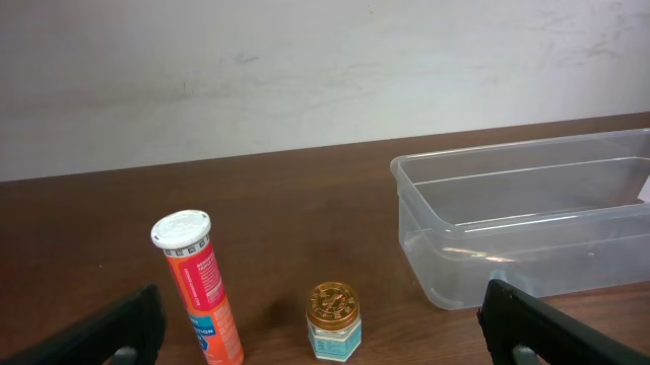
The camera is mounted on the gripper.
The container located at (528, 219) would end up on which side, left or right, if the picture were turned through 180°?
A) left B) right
A) left

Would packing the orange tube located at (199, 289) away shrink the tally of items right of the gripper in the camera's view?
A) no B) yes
A) no

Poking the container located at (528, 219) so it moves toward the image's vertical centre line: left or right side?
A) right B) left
A) right

